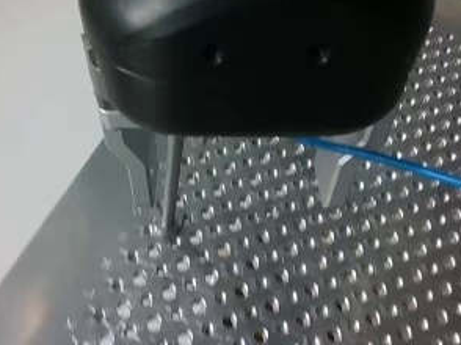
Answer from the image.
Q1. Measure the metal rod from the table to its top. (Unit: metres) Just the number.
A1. 0.097

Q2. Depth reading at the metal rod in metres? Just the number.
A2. 0.312

